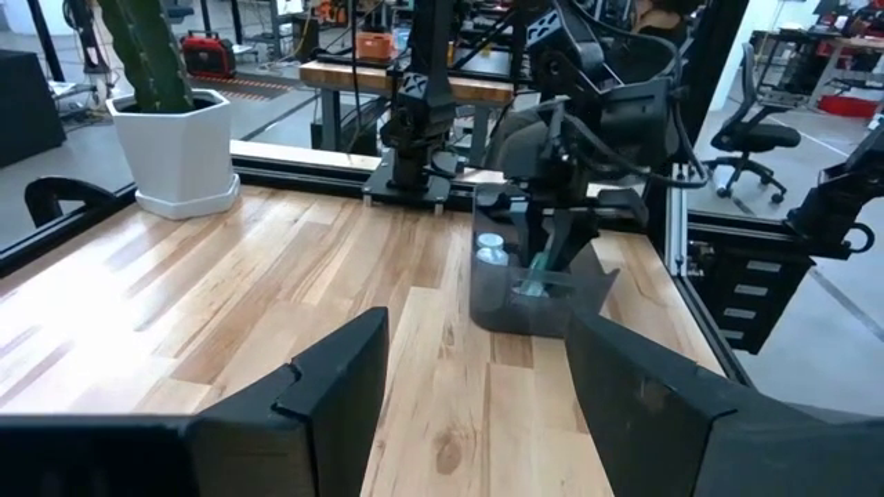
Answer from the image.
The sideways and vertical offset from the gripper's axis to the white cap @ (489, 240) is 0.03 meters to the right and 0.09 meters down.
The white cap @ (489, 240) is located 0.36 meters from the end effector's fingertips.
